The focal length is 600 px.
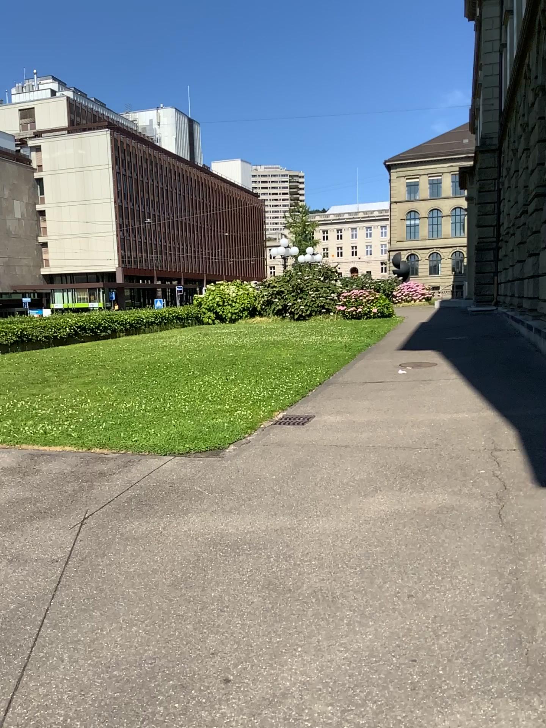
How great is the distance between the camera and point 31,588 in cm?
310

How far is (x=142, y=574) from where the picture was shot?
3186mm

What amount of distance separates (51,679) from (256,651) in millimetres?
797

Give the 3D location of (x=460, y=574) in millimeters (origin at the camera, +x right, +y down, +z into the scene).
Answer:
(943, 1090, 3016)

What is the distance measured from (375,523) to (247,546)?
2.76 ft

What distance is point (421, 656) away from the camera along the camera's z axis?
2361 mm

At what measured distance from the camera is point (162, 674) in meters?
2.32

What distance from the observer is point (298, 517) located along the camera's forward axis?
392 cm

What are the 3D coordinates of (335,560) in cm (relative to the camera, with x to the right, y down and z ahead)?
(34, 110, 326)

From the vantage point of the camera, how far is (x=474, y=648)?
2.40m

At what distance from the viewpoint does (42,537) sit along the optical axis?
3.63 m

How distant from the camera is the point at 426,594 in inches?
112

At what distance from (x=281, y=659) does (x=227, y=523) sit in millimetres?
1550

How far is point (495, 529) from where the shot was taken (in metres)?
3.53

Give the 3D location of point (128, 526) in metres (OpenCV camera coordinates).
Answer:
(-0.92, 1.09, 3.87)
